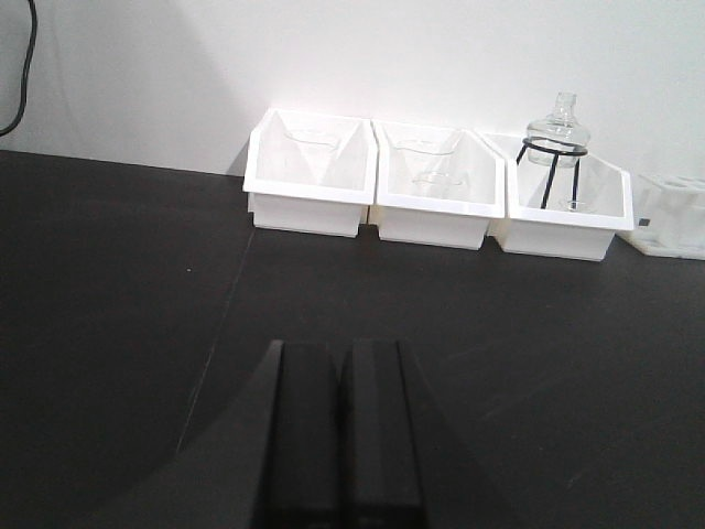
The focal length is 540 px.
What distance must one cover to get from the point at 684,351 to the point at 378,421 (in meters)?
0.537

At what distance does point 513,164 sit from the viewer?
677 millimetres

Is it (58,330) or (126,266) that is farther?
(126,266)

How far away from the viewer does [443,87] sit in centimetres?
81.5

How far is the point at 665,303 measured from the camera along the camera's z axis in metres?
0.604

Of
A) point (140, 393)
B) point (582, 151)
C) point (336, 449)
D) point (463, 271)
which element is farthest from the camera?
point (582, 151)

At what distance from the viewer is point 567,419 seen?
40.2 centimetres

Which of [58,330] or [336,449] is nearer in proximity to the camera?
[336,449]

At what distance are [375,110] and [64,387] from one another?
59.6cm

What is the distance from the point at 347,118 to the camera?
82.5 cm

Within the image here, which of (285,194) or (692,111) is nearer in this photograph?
(285,194)

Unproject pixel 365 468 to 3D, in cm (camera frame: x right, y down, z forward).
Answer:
(0.4, 3.2, 7.7)

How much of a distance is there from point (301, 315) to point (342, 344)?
0.178 ft

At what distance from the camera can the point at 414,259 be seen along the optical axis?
0.636 m

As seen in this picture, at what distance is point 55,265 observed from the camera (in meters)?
0.527

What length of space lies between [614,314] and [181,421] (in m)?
0.441

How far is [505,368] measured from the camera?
0.452 metres

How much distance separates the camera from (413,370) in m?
0.102

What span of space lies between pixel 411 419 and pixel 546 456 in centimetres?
32.3

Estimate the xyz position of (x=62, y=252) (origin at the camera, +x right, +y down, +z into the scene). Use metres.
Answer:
(-0.276, 0.012, 0.551)

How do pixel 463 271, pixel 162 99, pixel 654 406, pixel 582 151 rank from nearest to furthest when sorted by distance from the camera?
1. pixel 654 406
2. pixel 463 271
3. pixel 582 151
4. pixel 162 99

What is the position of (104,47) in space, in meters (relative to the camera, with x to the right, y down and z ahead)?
(-0.331, -0.273, 0.780)

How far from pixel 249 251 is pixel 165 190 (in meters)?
0.222
